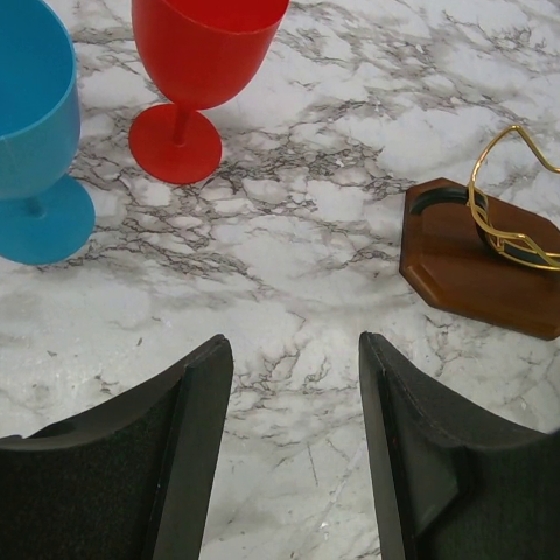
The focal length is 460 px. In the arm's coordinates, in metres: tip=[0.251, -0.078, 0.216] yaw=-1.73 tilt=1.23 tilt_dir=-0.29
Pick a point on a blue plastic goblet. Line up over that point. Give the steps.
Blue plastic goblet: pixel (7, 63)
Going straight down, the gripper lands at: (202, 399)
Offset right in the picture ≈ -0.128 m
Offset up in the picture ≈ 0.152 m
Picture right, in the arm's axes = (cos(yaw), sin(yaw)) = (cos(-1.73), sin(-1.73)) = (-0.159, -0.987)
Picture up, in the arm's axes = (-sin(yaw), cos(yaw)) = (0.987, -0.159)
Move = offset right × picture right + offset up × picture up = -0.128 × (-0.159, -0.987) + 0.152 × (0.987, -0.159) = (0.170, 0.102) m
Target = tip + move = (0.251, -0.078) + (0.170, 0.102) = (0.421, 0.024) m
Length of the move = √(0.170² + 0.102²) = 0.198 m
Already lined up (within 0.02 m)? 0.198 ≥ 0.02, so no
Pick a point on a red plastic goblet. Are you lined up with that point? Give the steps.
Red plastic goblet: pixel (202, 47)
Going straight down, the gripper lands at: (202, 399)
Offset right in the picture ≈ -0.036 m
Offset up in the picture ≈ 0.160 m
Picture right, in the arm's axes = (cos(yaw), sin(yaw)) = (cos(-1.73), sin(-1.73)) = (-0.159, -0.987)
Picture up, in the arm's axes = (-sin(yaw), cos(yaw)) = (0.987, -0.159)
Move = offset right × picture right + offset up × picture up = -0.036 × (-0.159, -0.987) + 0.160 × (0.987, -0.159) = (0.164, 0.010) m
Target = tip + move = (0.251, -0.078) + (0.164, 0.010) = (0.415, -0.068) m
Length of the move = √(0.164² + 0.010²) = 0.164 m
Lined up (within 0.02 m)? 0.164 ≥ 0.02, so no
